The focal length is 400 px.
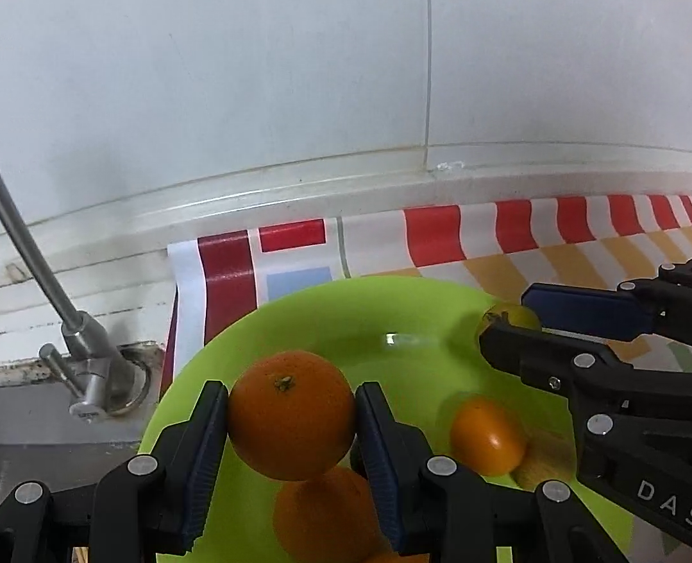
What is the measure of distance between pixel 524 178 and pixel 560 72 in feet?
0.293

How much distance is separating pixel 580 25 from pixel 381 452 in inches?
12.04

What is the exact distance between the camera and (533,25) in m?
0.204

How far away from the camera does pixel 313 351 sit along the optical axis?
0.194 metres

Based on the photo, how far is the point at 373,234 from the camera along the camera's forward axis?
258 mm

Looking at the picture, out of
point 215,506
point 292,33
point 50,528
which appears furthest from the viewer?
point 292,33

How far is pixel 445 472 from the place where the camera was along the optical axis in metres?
0.075

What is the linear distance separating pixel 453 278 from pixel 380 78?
0.132m

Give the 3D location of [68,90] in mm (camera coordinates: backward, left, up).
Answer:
(-164, 153, 112)

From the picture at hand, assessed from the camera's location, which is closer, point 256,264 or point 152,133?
point 152,133

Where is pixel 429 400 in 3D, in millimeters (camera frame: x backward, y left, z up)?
(-180, -41, -56)

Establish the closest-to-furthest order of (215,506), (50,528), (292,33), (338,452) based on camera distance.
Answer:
(50,528) → (338,452) → (215,506) → (292,33)

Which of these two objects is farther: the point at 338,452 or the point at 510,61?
the point at 510,61

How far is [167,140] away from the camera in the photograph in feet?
0.677

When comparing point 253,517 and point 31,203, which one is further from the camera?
point 31,203

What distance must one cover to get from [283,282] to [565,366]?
0.178m

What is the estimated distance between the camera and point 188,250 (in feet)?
0.766

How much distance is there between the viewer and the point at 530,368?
0.119 meters

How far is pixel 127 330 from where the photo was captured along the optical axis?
0.220 meters

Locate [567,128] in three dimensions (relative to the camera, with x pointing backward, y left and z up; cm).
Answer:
(-26.6, -18.4, 12.2)

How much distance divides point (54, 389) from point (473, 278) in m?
0.286

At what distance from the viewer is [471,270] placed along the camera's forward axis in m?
0.254

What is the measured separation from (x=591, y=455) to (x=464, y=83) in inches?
8.91
